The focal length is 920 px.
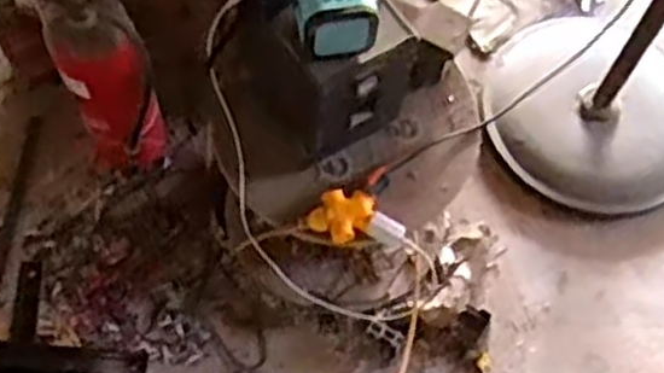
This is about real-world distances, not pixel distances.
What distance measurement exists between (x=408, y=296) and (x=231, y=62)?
1.887 feet

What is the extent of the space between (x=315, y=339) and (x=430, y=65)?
51.1 centimetres

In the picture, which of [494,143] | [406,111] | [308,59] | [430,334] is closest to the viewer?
[308,59]

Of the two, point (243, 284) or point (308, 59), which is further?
point (243, 284)

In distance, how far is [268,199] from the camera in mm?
1312

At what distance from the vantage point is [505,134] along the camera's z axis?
1.781m

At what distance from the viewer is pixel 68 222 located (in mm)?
1652

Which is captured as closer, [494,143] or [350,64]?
[350,64]

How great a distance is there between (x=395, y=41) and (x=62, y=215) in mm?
779

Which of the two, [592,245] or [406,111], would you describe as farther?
[592,245]

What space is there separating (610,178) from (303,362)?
0.681 meters

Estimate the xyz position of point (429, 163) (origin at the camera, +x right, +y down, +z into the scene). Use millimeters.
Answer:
(140, -33, 1337)

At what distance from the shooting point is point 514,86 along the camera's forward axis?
1783 millimetres

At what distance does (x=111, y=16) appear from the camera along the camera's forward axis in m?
1.357

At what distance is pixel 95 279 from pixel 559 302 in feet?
2.705

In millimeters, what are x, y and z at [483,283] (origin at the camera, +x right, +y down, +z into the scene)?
(270, 172, 1648)

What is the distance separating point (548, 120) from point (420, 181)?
20.92 inches

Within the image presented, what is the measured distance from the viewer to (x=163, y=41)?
160.6 cm

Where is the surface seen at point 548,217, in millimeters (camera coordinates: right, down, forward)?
(404, 59, 1735)

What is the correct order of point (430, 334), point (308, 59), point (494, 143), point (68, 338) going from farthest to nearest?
1. point (494, 143)
2. point (430, 334)
3. point (308, 59)
4. point (68, 338)

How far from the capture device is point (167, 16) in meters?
1.575

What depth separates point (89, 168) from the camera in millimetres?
1694

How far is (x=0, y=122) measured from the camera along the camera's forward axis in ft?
5.800
